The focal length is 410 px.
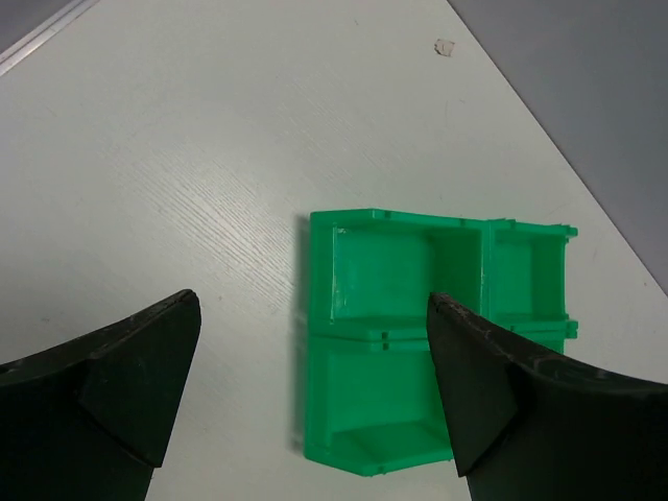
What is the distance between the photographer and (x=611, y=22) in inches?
16.84

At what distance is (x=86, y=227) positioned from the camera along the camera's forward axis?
0.352 meters

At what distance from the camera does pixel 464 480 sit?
0.355 ft

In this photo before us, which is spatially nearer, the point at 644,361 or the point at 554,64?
the point at 554,64

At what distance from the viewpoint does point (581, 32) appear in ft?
1.482

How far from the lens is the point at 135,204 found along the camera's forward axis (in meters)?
0.368

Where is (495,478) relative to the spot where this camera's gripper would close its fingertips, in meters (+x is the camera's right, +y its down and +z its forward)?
(0.042, 0.032, -0.061)

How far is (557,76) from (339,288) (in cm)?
38.3

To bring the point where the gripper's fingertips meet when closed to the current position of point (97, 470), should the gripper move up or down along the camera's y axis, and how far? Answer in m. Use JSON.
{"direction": "down", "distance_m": 0.028}

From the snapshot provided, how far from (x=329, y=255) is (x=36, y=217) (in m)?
0.253

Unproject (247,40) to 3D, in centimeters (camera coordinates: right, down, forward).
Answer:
(-8.0, -21.7, 41.3)

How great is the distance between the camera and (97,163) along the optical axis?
1.173ft

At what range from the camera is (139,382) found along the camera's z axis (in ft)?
0.337

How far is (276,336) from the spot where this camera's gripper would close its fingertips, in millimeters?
278

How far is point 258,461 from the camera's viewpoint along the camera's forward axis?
0.405 m

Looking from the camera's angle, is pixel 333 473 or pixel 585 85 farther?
pixel 585 85

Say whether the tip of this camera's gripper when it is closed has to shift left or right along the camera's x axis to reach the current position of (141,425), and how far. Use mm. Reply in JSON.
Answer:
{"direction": "left", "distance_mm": 42}

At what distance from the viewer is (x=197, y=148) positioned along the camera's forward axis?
39.1 centimetres

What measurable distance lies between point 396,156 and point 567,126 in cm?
26.4

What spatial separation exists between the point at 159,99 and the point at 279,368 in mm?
284

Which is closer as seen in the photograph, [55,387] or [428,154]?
[55,387]

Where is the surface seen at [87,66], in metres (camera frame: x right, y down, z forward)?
(-0.210, -0.165, 0.356)

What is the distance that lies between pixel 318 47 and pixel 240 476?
1.479 feet

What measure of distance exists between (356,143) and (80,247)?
293 mm

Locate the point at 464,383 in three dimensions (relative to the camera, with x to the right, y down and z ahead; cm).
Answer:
(3.7, 3.4, 10.8)

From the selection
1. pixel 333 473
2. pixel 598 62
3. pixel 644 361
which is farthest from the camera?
pixel 644 361

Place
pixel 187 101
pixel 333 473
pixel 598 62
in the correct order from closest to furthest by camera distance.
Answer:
pixel 187 101, pixel 333 473, pixel 598 62
